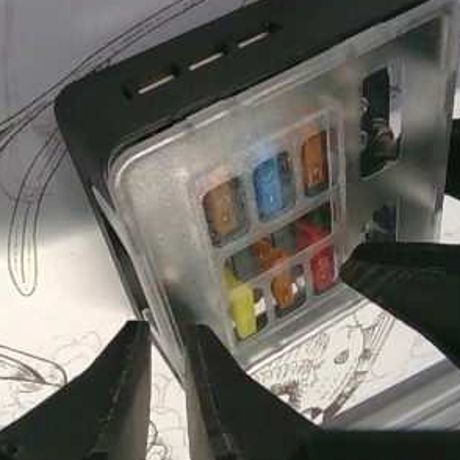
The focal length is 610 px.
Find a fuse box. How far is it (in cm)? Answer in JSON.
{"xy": [273, 140], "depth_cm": 13.0}
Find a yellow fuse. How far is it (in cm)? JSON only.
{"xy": [241, 296], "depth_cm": 15.2}
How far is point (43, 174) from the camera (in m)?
0.151
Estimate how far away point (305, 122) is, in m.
0.132
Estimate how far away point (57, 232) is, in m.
0.162
